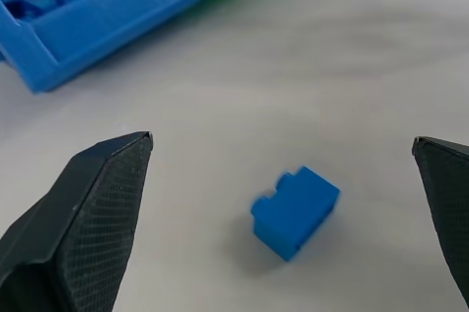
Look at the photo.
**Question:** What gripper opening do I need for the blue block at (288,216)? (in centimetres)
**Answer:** 2.0 centimetres

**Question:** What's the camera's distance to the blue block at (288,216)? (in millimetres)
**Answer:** 146 millimetres

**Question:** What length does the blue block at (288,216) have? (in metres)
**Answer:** 0.034 metres

